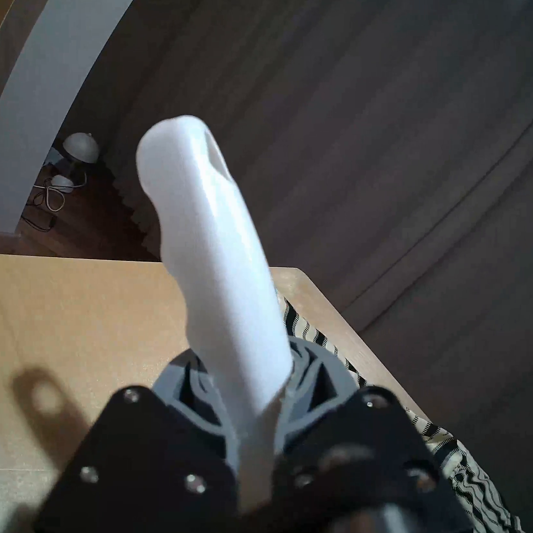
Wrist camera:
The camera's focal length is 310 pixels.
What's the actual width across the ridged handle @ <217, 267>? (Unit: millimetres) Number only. 28
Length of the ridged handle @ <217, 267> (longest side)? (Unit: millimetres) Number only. 91
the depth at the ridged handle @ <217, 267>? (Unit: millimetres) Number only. 90
